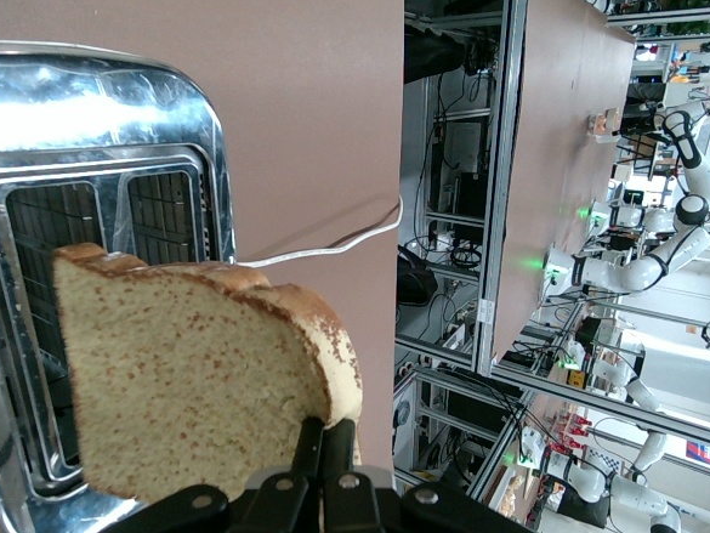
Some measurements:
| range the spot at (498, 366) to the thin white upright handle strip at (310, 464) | Not in this picture. |
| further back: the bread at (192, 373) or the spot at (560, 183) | The spot at (560, 183). |
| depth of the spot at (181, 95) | 0.240 metres. |
